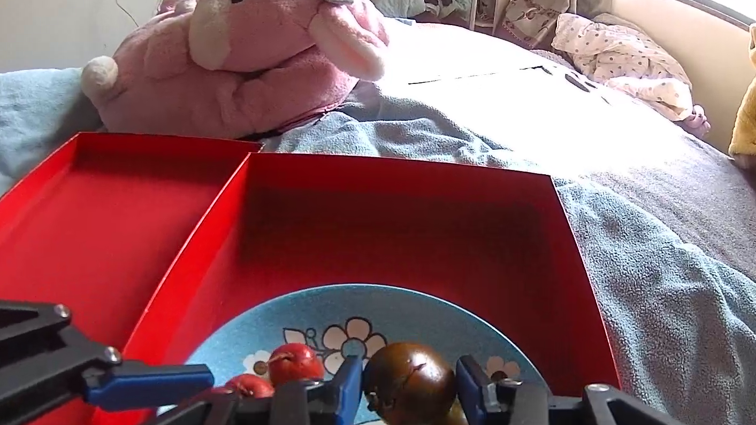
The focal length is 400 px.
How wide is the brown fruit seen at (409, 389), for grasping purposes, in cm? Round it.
I'd estimate 3 centimeters.

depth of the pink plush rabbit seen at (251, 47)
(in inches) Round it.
14 inches from the camera.

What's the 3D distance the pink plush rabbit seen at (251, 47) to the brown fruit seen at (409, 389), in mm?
401 millimeters or so.

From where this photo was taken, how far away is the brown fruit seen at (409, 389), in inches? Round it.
I'd estimate 5 inches.

